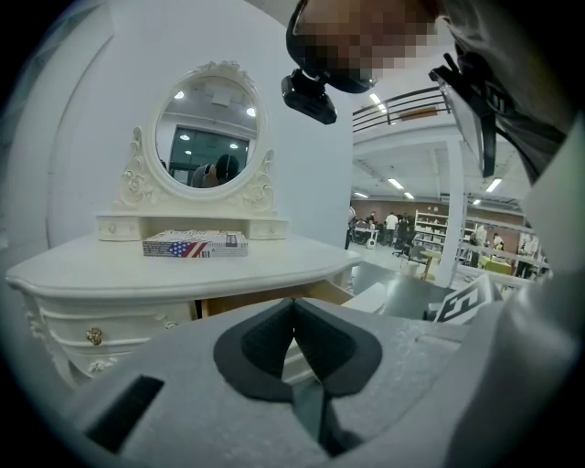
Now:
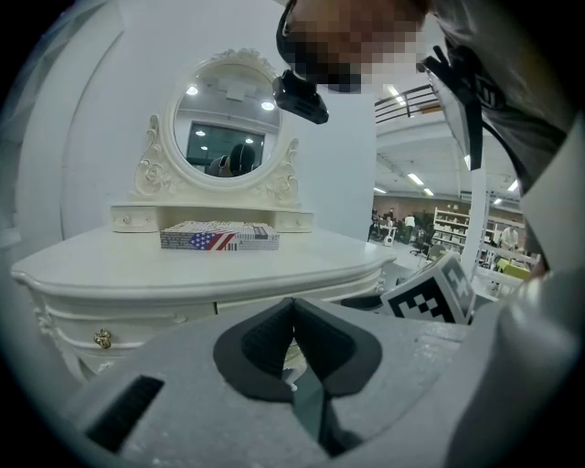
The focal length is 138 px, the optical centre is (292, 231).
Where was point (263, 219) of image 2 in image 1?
[239, 227]
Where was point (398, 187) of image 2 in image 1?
[380, 192]
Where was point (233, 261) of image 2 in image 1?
[207, 267]
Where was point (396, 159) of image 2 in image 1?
[376, 165]
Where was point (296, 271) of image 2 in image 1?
[258, 274]
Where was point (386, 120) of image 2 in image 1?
[366, 127]
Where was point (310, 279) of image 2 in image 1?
[269, 281]
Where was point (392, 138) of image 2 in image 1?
[372, 145]
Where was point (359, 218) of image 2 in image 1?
[334, 224]
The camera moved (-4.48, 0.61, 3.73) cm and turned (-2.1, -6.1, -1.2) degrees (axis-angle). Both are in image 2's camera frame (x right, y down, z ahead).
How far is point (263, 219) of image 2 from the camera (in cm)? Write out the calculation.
In image 1: (239, 227)
Lens distortion: small
Without the rotation = (239, 227) rotated by (2.1, 6.1, 1.2) degrees = (255, 221)
Shift in x = 255 − 263 = -8 px, too small to triangulate
Depth ≈ 47.4 cm
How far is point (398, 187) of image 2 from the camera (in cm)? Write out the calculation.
In image 1: (380, 192)
Lens distortion: too large to triangulate
Depth ≈ 389.9 cm
